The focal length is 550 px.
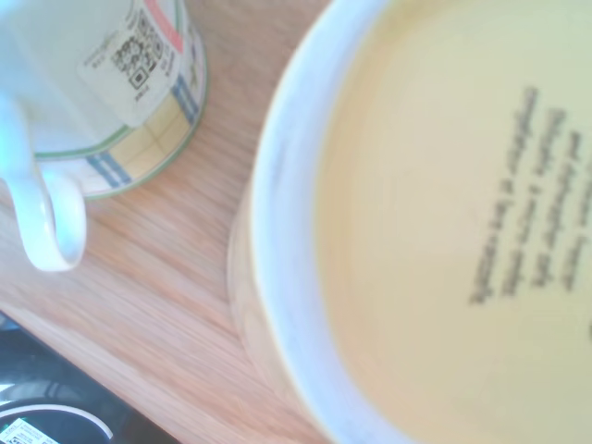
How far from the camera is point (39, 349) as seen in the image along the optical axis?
35.1cm

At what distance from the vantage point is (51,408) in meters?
0.350

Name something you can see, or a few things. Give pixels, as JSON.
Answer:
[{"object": "white checked mug", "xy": [120, 83]}]

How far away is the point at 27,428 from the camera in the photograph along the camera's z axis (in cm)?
34.6

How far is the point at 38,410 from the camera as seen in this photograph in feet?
1.136

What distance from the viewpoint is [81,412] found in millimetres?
362
